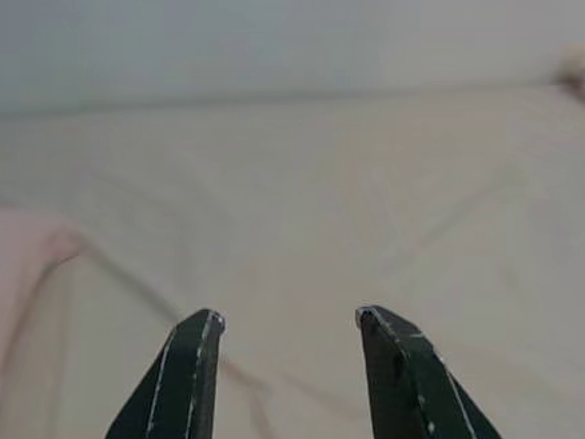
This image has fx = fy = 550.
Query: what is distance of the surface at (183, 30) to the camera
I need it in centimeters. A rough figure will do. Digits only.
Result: 88
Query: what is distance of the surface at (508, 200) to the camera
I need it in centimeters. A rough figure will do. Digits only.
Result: 79
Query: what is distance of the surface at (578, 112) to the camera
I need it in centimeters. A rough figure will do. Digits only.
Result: 97
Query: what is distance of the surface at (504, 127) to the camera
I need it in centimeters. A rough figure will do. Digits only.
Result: 92
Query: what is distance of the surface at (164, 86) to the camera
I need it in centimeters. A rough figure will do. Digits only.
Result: 92
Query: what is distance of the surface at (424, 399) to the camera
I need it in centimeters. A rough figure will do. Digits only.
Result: 8
